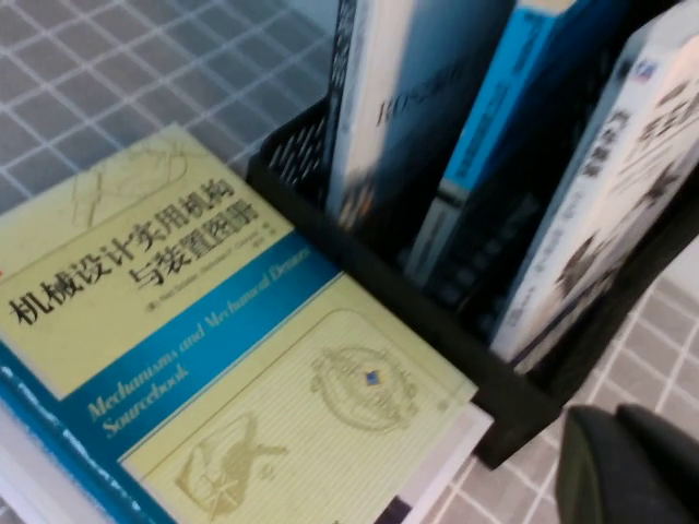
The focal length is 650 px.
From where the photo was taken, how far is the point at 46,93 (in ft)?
1.589

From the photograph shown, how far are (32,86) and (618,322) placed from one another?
0.442 m

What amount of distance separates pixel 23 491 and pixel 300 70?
0.395 m

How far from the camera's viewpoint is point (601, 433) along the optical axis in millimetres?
101

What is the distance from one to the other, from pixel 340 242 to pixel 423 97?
0.103 metres

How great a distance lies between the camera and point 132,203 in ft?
1.289

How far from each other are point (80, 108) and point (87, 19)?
0.093 m

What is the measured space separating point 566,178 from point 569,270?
0.235 ft

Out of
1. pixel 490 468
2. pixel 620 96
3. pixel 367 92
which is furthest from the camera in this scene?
pixel 490 468

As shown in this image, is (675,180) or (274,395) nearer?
(274,395)

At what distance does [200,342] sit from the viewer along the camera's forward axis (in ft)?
1.179

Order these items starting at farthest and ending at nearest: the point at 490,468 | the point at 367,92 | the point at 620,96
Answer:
the point at 490,468, the point at 367,92, the point at 620,96

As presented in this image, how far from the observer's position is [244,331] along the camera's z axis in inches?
14.59

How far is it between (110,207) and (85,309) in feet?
0.223

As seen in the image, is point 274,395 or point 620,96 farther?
point 274,395

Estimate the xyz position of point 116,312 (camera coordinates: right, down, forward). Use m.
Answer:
(-0.120, 0.022, 0.355)

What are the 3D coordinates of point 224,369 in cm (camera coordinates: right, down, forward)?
(-6.3, 5.3, 35.5)

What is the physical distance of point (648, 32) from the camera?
265 mm

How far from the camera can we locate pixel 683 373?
54.3cm

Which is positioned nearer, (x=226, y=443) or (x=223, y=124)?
(x=226, y=443)

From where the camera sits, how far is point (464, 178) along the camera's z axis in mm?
385

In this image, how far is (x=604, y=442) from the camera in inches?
3.88

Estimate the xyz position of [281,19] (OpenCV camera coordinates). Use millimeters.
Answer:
(-53, -226, 592)
